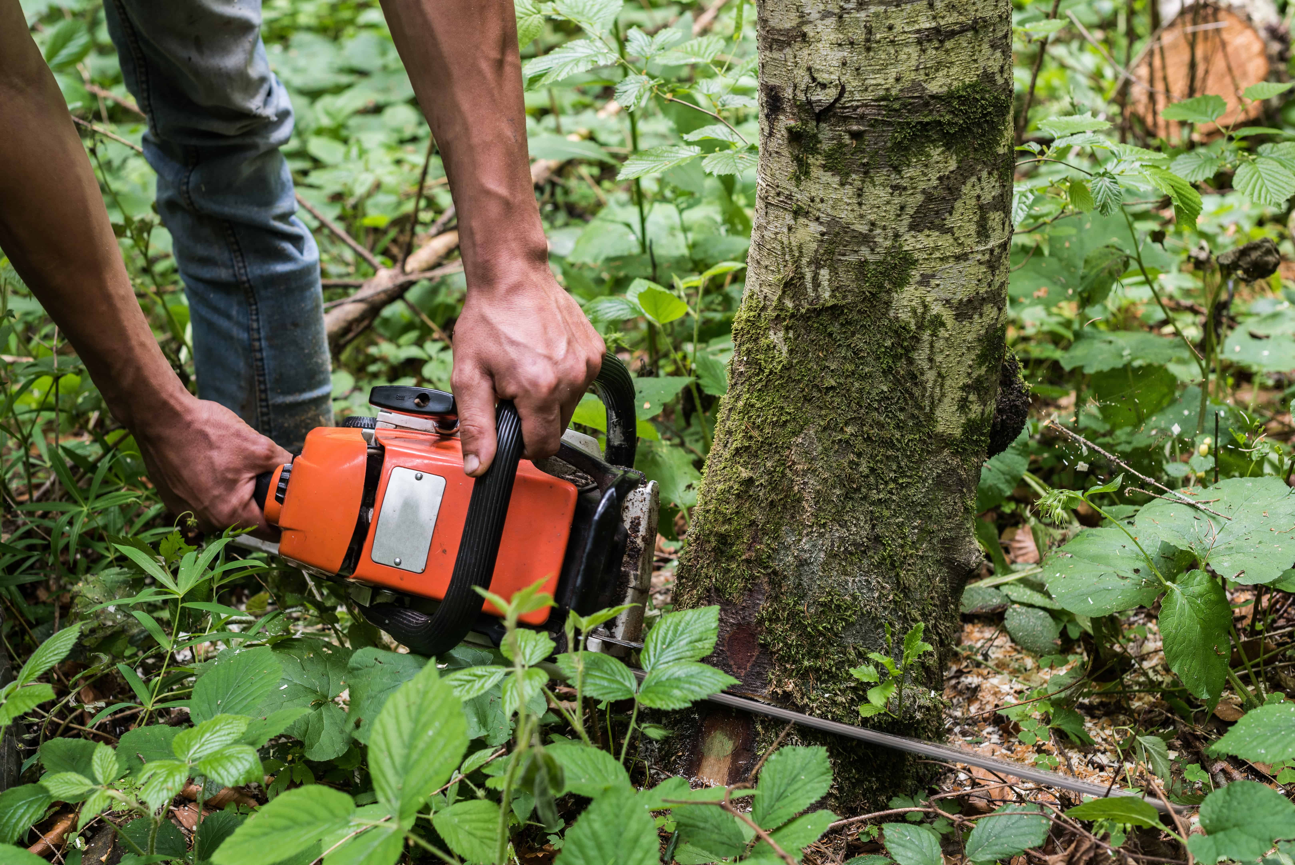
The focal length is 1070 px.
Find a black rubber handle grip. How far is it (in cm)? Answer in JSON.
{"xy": [468, 556], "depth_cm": 71.0}
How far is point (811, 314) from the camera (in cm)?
71.8
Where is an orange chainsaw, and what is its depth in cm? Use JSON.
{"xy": [464, 521], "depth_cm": 76.0}
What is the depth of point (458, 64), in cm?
73.8
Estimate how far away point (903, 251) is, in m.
0.690
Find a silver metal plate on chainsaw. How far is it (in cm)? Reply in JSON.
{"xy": [407, 519], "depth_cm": 77.7}
